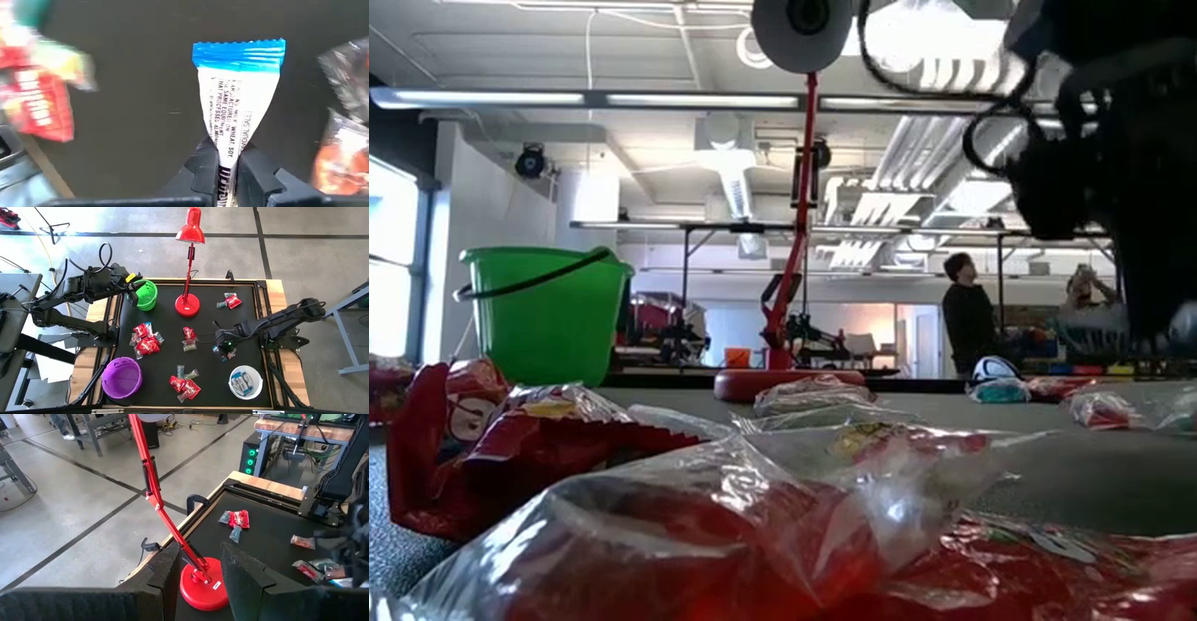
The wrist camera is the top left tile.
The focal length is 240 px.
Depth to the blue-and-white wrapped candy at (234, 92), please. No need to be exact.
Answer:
8 centimeters.
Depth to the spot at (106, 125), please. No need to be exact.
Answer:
22 centimeters.
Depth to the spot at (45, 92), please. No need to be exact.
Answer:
25 centimeters.
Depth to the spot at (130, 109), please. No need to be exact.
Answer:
20 centimeters.
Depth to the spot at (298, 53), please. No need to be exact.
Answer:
12 centimeters.
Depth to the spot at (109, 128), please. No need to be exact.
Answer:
22 centimeters.
